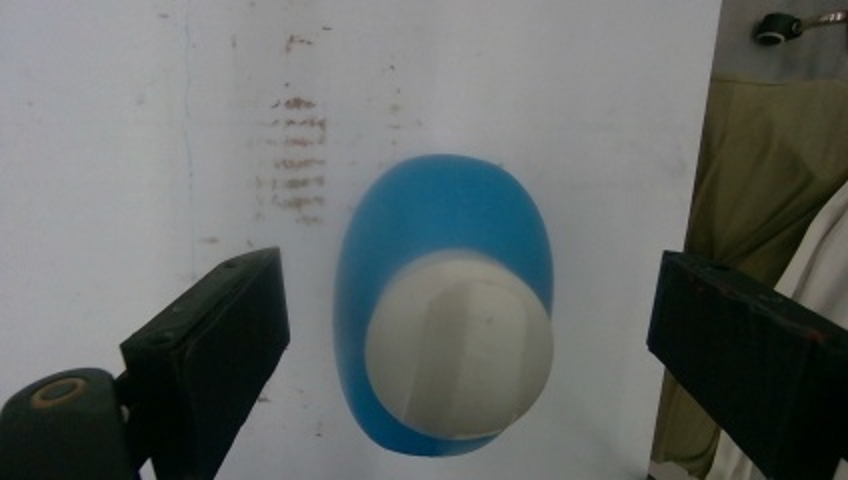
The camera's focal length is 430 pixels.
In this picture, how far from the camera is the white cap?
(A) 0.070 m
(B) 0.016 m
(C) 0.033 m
A
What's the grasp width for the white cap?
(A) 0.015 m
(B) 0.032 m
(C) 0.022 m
B
